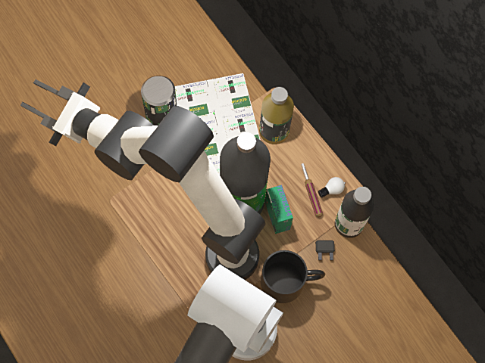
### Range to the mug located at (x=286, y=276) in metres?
1.66

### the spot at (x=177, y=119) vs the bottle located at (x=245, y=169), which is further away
bottle located at (x=245, y=169)

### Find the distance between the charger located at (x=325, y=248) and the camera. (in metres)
1.67

